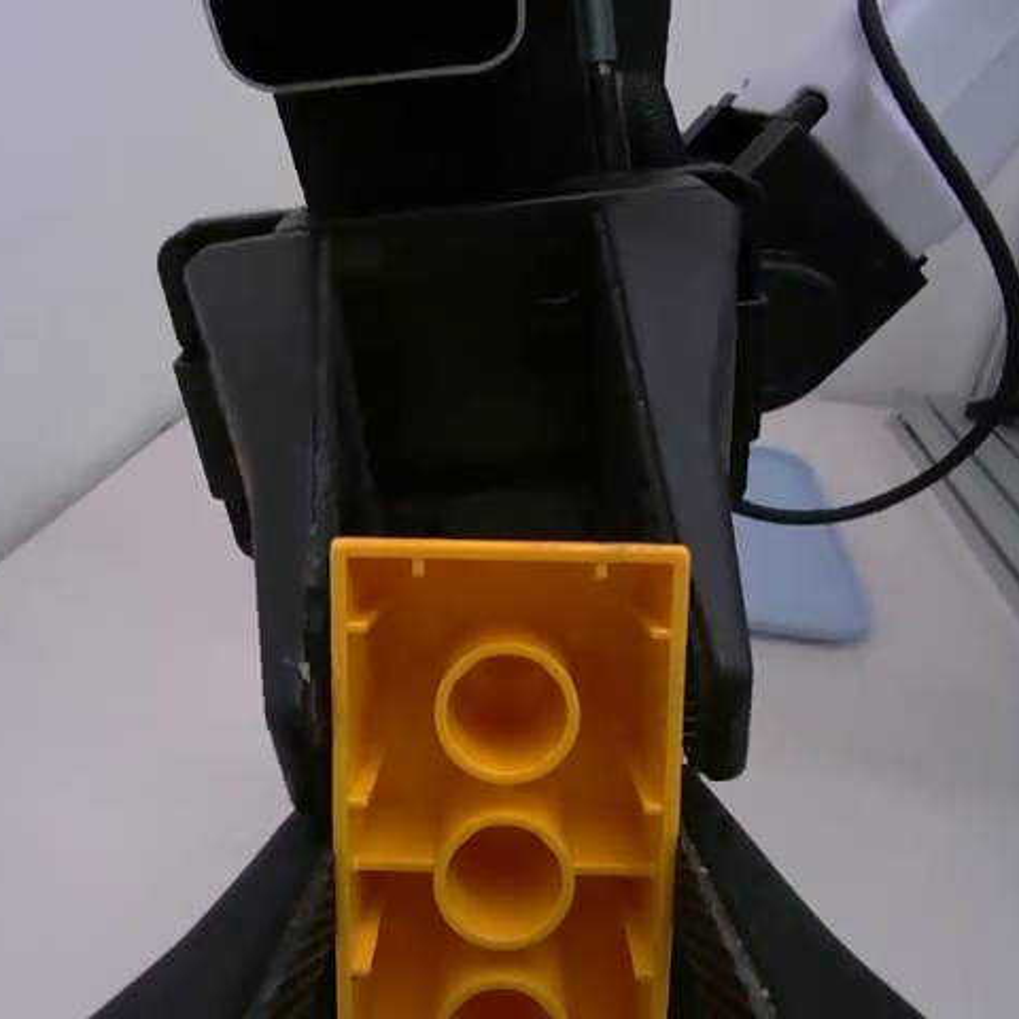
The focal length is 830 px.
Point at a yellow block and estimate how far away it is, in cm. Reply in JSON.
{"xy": [510, 669], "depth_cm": 7.8}
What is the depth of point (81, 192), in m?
0.607
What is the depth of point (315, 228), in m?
0.127
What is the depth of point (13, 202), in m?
0.543
